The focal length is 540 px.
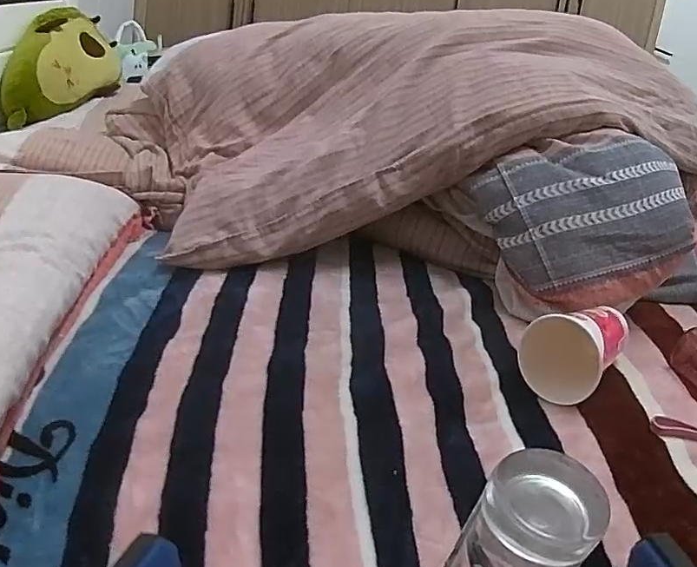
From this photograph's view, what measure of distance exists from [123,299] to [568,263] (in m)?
0.479

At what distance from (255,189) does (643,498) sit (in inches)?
20.43

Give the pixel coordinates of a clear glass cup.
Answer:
[507,562]

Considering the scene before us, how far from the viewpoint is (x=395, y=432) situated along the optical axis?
40.2 centimetres

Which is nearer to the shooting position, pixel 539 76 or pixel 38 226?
pixel 38 226

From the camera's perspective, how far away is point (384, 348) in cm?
50.1

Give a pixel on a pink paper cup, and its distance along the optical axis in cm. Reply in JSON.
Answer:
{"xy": [570, 354], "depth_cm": 43.2}

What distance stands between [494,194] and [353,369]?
0.278 m

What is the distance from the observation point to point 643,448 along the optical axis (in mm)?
396

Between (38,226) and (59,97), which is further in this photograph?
(59,97)

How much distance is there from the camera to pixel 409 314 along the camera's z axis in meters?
0.555

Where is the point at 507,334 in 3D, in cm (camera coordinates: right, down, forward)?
(17.0, 5.3, 55.5)

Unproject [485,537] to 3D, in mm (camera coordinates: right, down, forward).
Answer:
(57, 107, 202)

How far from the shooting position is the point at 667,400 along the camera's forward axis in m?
0.460

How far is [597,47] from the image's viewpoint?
717mm

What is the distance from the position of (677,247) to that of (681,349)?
119 mm

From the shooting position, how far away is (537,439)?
405mm

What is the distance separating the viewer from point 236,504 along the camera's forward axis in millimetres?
329

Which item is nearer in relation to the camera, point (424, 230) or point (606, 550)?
point (606, 550)

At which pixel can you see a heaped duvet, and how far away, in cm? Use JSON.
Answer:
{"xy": [406, 134], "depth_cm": 62.5}
